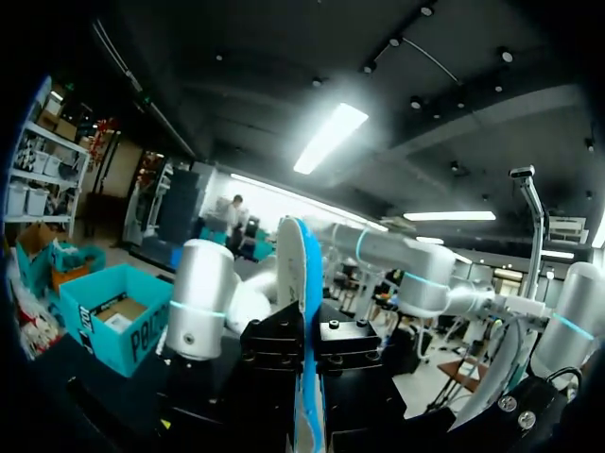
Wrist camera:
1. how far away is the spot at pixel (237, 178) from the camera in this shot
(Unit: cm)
443.9 centimetres
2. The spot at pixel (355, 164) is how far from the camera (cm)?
310.3 centimetres
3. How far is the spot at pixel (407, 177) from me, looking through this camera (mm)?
3203 millimetres
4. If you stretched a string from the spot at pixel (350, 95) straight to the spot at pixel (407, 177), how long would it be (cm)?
195.1 centimetres
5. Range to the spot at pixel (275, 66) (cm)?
170.5 centimetres
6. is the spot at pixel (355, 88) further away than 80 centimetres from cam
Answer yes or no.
yes
